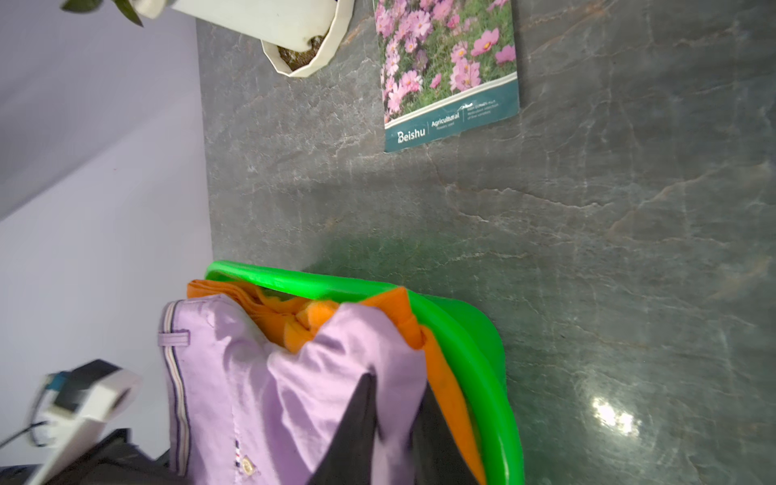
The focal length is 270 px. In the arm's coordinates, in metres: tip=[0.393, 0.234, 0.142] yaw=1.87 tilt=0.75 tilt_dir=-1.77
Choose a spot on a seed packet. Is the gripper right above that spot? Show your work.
Seed packet: pixel (449, 72)
Spot straight below the gripper: (505, 294)
Error right in the picture ≈ -0.043 m
Error up in the picture ≈ 0.147 m
Picture right, in the arm's axes = (cos(yaw), sin(yaw)) = (cos(1.87), sin(1.87)) = (-0.295, 0.956)
Picture up, in the arm's axes = (-sin(yaw), cos(yaw)) = (-0.956, -0.295)
Move = error right × picture right + error up × picture up = -0.043 × (-0.295, 0.956) + 0.147 × (-0.956, -0.295) = (-0.128, -0.084) m
New position = tip + move = (0.393, 0.234) + (-0.128, -0.084) = (0.265, 0.150) m
Length of the move = √((-0.128)² + (-0.084)²) = 0.153 m
Lined up (within 0.02 m)? 0.153 ≥ 0.02, so no
